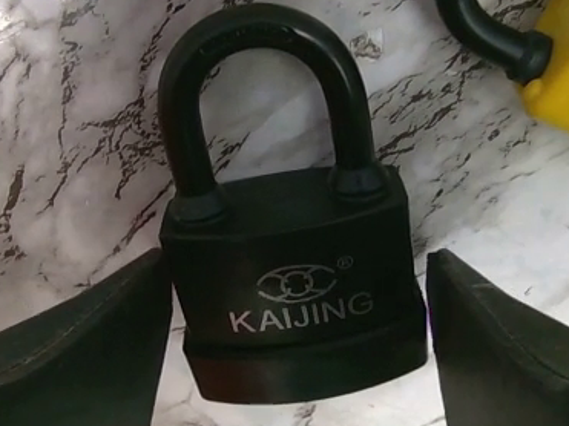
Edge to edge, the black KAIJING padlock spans 5.2 cm.
